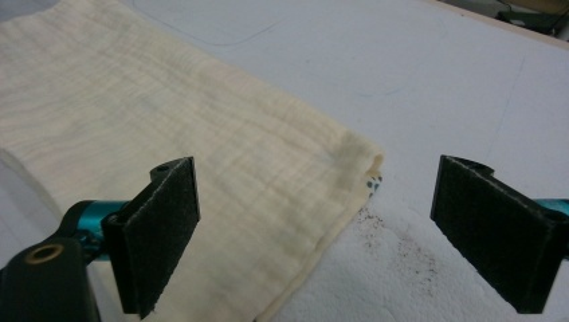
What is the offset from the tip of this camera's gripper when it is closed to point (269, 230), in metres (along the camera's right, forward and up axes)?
(-0.016, 0.033, -0.028)

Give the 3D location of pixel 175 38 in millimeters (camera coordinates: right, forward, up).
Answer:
(-95, 252, 106)

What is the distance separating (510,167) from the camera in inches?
7.15

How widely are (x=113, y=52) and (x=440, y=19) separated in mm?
318

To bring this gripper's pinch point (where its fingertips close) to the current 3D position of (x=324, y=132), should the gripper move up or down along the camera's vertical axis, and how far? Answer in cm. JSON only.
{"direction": "up", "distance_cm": 2.5}

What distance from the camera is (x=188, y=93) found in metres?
0.207

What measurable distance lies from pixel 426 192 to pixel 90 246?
16.0cm

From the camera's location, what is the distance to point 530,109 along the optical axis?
0.719ft

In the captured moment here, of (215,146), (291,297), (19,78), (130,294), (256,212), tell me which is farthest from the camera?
(19,78)

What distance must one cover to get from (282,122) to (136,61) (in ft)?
0.433

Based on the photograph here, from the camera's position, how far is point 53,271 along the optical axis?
0.053 meters

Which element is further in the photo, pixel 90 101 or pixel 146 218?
pixel 90 101

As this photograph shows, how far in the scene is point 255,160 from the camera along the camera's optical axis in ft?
0.568

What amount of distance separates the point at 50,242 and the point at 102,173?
0.112 metres

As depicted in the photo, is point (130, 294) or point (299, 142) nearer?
point (130, 294)

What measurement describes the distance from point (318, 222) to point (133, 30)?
23.6 cm

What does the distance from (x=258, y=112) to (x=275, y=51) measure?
0.077 meters

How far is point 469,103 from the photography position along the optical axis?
0.219 meters

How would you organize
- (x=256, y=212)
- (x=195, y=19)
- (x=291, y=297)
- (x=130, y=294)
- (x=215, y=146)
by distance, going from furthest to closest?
1. (x=195, y=19)
2. (x=215, y=146)
3. (x=256, y=212)
4. (x=291, y=297)
5. (x=130, y=294)

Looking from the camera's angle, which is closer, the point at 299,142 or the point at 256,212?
the point at 256,212

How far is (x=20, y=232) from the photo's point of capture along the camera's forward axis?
0.450 feet

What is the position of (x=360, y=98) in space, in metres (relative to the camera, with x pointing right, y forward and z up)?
(0.056, 0.215, 0.046)

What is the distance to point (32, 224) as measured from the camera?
14.0 centimetres

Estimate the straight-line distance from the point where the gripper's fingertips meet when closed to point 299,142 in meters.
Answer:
0.074

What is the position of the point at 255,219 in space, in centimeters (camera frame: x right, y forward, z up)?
(-1.5, 14.9, -3.0)

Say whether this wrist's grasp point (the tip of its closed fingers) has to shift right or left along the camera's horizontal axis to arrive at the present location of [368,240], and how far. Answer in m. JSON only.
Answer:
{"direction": "right", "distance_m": 0.033}

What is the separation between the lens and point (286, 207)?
15.5cm
